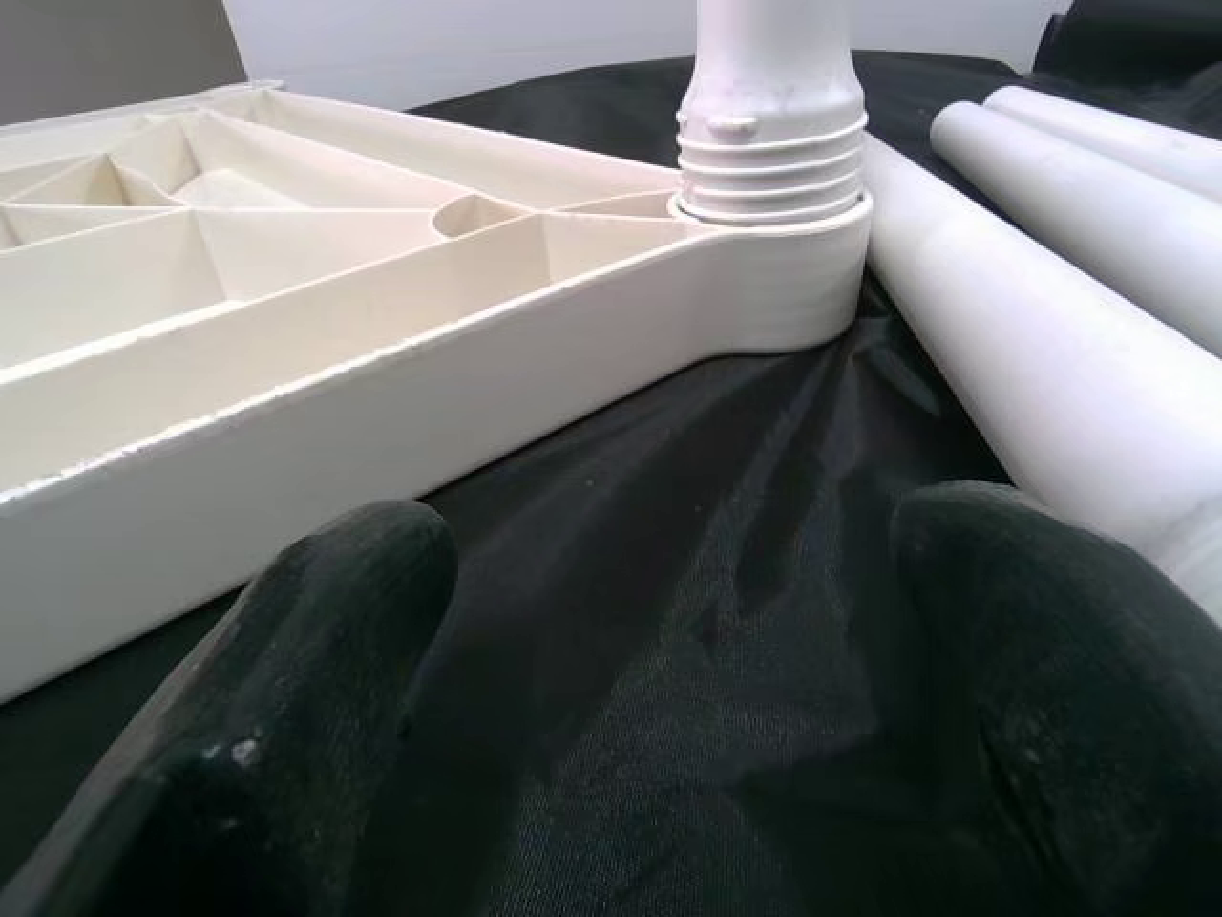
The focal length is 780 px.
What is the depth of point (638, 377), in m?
0.176
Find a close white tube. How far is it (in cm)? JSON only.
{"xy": [1093, 400], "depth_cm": 10.9}
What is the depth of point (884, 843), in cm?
8.8
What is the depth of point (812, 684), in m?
0.107
